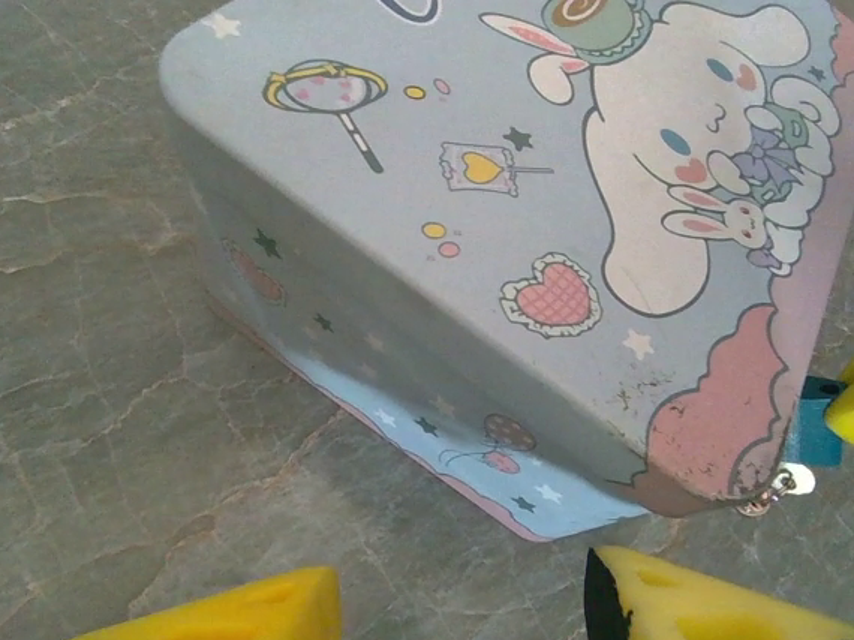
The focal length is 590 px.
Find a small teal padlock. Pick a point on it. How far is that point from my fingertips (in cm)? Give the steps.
Where the fingertips would meet: pixel (461, 579), depth ~ 9.4 cm
Small teal padlock: pixel (812, 445), depth ~ 16.1 cm
Ahead = object depth - fingertip depth = 16.1 - 9.4 = 6.7 cm
Right of the fingertips ~ 9.7 cm
Down from the fingertips ~ -1.1 cm
Distance = sqrt(ahead**2 + right**2 + down**2) = sqrt(6.7**2 + 9.7**2 + (-1.1)**2) = 11.8 cm
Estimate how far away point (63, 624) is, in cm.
12.3
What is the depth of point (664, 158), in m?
0.123
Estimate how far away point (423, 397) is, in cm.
12.7
